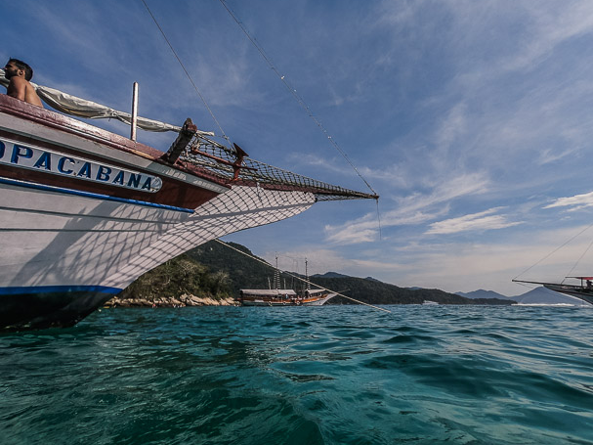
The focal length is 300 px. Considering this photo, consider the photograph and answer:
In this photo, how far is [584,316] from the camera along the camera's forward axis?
15504 mm

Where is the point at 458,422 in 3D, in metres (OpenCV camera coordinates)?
(1.28, 1.59, 2.17)

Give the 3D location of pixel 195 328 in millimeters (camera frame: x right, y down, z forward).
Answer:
(-3216, 3438, 9334)

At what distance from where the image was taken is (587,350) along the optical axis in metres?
5.35

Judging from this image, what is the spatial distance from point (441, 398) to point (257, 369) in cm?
223

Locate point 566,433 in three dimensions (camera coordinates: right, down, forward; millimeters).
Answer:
(2043, 1604, 2051)

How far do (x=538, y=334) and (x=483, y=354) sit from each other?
4.56m

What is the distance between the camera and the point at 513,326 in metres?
10.1

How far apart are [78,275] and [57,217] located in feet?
4.63

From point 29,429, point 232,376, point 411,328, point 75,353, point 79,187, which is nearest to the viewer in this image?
point 29,429

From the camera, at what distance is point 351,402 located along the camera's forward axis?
8.56ft

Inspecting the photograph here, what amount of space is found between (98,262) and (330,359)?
5.39m

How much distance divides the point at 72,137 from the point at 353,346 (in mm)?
6522

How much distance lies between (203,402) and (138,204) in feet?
17.4

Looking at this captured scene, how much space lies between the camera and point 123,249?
22.6ft

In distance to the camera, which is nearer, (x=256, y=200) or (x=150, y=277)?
(x=256, y=200)

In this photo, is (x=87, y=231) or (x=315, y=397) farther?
(x=87, y=231)

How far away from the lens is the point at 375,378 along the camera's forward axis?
343 cm

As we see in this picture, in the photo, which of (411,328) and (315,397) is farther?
(411,328)

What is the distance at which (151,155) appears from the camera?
21.6 ft

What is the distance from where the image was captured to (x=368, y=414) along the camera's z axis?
2.34m

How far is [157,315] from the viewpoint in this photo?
58.4 feet

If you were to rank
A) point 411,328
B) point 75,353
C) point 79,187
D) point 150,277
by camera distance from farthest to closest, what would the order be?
point 150,277, point 411,328, point 79,187, point 75,353
